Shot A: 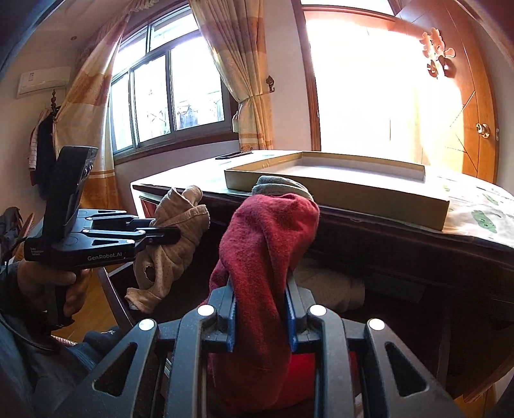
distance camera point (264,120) 42.9 inches.
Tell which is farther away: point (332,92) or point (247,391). Point (332,92).
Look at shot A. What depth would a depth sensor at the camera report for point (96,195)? 55.3 inches.
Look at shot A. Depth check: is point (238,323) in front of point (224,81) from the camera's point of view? Yes.
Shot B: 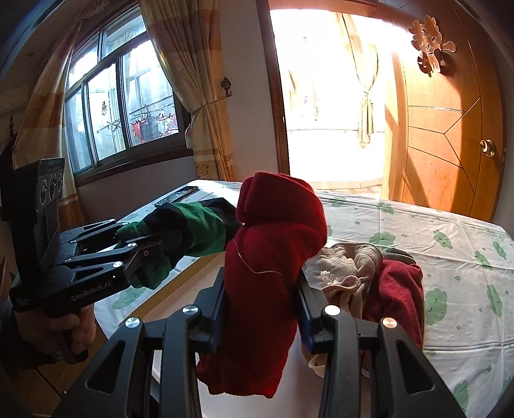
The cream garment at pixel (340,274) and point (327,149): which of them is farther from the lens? Point (327,149).
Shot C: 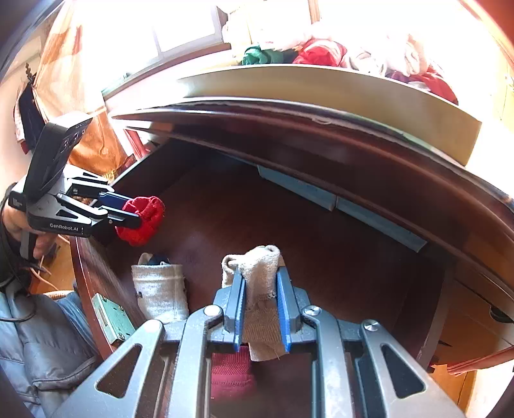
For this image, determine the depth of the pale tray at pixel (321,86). 3.9 inches.
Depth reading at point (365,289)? 7.0 inches.
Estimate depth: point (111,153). 55.3 inches.
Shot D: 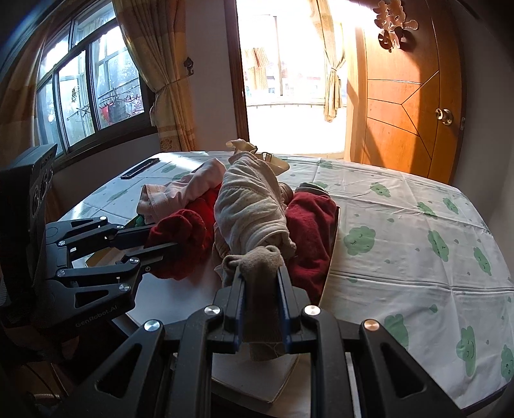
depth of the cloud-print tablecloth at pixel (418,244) 8.9 inches.
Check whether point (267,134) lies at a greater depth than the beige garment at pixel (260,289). Yes.
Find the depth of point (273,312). 4.1 inches.
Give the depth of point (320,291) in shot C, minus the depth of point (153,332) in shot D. 5.0 inches.
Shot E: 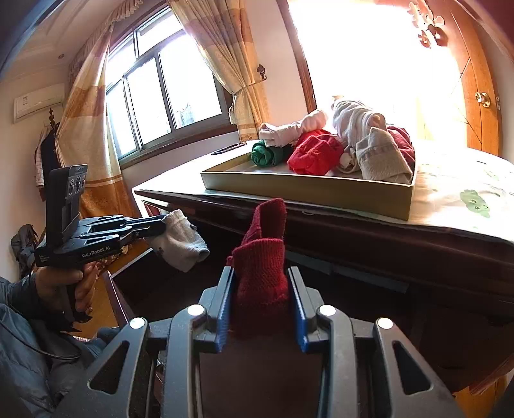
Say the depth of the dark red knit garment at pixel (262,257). 3.6 inches.
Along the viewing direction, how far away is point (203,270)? 14.9 inches.
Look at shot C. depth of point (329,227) 9.1 inches.
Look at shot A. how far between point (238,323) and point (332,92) 55.3 inches.
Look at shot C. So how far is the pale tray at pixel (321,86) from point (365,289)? 7.4 inches.
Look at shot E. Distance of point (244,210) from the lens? 10.4 inches.
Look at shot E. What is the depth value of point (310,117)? 13.5 inches.
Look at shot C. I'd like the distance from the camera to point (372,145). 3.5 inches.
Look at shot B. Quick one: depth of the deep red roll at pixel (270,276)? 3.8 inches.
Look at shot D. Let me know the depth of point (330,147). 104.6 inches.
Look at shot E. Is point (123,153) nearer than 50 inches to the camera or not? No.
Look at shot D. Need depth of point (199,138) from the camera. 44.5 inches.
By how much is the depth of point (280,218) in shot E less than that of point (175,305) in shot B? 4.8 inches.
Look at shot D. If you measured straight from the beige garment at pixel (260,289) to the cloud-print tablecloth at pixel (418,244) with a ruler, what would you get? 10.6 inches.
